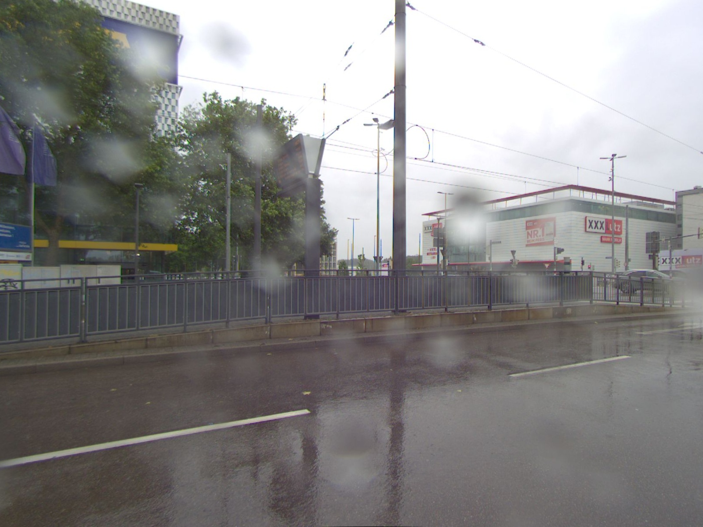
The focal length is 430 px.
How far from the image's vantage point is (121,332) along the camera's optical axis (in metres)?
7.11

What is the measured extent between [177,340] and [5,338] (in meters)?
2.21

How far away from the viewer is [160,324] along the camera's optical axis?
723 cm

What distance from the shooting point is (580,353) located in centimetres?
1254

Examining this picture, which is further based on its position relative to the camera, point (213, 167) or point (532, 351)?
point (213, 167)

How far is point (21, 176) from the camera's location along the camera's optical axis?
101 feet

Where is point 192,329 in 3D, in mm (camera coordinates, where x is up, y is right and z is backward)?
(-1055, -2634, -7341)

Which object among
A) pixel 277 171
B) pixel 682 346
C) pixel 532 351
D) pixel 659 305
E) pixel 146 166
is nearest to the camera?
pixel 682 346

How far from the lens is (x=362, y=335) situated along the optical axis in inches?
325

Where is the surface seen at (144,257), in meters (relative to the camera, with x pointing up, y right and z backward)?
(0.73, -24.57, -53.01)

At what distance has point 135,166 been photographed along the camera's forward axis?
2990cm

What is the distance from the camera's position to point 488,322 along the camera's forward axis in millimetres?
10127

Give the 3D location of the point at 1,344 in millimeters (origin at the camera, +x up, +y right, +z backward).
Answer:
(-1110, -4937, -6384)

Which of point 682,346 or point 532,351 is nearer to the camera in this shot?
point 682,346

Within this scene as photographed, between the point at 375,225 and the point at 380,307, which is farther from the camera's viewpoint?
the point at 375,225

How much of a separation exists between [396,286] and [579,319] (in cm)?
571

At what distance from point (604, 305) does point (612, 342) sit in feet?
4.52

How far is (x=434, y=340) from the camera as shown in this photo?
9550 mm

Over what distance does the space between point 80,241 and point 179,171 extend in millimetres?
19700

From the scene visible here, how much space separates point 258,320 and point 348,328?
70.7 inches

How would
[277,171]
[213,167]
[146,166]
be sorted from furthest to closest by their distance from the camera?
[213,167] > [146,166] > [277,171]

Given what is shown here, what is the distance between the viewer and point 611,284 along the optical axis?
44.2 ft

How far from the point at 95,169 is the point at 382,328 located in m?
30.5
